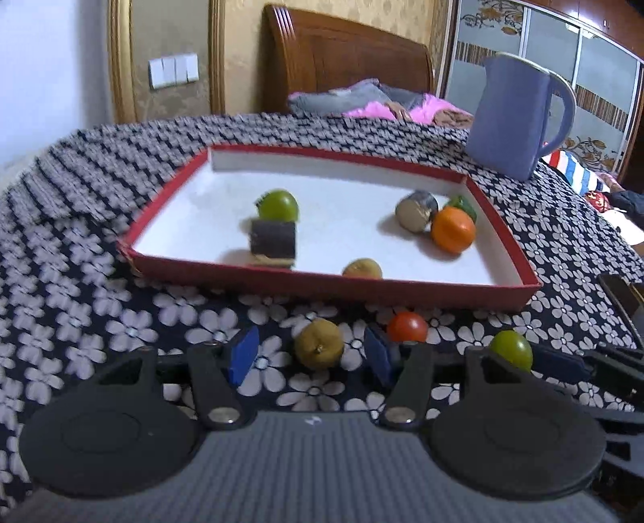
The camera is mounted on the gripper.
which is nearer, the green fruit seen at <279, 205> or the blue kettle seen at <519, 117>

The closer one is the green fruit.

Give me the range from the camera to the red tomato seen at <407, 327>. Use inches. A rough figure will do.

The red tomato seen at <407, 327> sits about 7 in away.

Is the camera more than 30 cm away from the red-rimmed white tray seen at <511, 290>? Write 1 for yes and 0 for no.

0

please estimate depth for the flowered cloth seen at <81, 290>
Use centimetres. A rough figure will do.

I'd estimate 19 cm.

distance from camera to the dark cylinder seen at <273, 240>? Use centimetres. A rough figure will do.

The dark cylinder seen at <273, 240> sits about 20 cm away.

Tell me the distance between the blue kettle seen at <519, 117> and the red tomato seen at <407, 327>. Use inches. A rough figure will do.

The distance is about 19 in.

